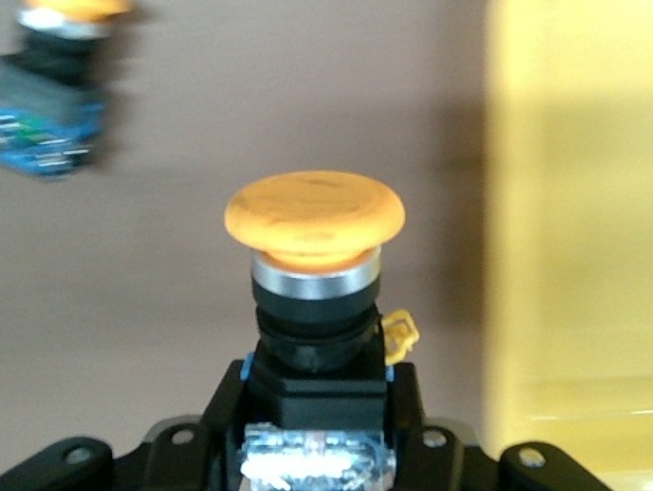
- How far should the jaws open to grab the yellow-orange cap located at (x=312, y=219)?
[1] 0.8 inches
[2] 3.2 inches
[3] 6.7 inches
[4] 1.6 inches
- 4
